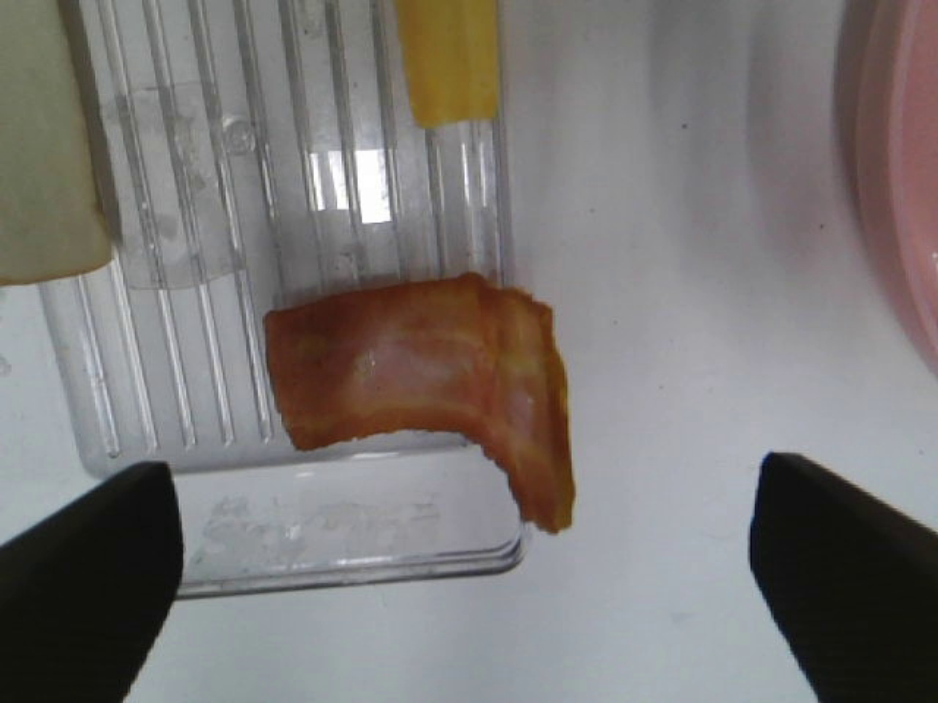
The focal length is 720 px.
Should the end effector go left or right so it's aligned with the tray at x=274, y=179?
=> left
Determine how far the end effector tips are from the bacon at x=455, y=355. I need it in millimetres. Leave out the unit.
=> 75
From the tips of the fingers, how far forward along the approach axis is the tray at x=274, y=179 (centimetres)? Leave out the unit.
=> 9.2
